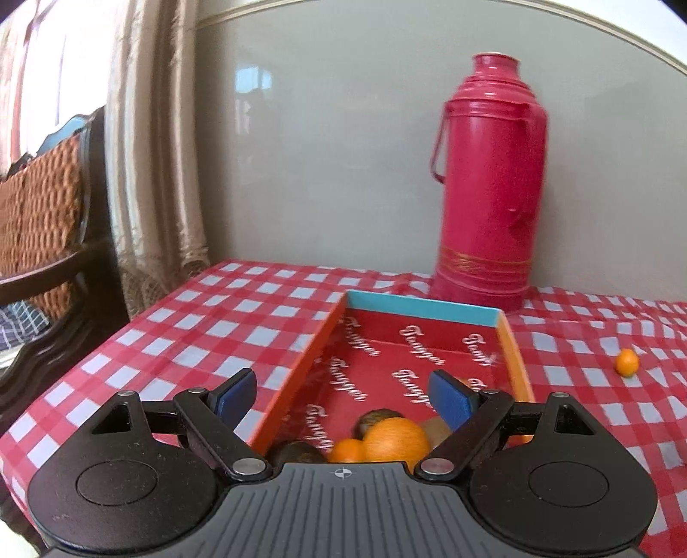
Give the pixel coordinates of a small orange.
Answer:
(626, 363)

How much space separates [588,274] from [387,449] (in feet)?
1.814

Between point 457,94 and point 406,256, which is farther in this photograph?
point 406,256

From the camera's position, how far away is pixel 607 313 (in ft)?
1.270

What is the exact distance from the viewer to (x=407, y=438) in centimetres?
16.0

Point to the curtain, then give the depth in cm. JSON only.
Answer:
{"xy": [155, 150], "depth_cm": 47.8}

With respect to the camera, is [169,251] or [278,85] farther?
[169,251]

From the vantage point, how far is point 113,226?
1.653 feet

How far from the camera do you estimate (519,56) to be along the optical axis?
1.189 feet

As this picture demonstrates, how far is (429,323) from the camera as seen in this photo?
32.2 cm

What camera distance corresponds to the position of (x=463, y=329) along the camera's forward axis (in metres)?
0.314

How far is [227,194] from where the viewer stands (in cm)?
59.5

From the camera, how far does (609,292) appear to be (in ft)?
1.541

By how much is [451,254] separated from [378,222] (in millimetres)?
171

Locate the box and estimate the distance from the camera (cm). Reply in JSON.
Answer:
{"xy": [423, 310], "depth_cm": 31.9}

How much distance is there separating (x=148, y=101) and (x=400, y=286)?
21.84 inches

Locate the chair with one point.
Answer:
(47,223)

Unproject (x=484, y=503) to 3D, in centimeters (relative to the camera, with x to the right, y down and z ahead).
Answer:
(2.6, 3.9, 4.7)

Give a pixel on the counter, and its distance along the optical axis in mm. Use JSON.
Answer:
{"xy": [241, 318], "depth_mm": 390}

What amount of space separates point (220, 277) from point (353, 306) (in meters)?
0.282

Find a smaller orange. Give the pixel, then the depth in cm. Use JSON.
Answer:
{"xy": [347, 451], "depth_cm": 17.9}

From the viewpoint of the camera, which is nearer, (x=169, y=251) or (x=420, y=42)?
(x=420, y=42)

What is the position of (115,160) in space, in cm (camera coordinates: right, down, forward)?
(-43.2, -25.8, 45.3)
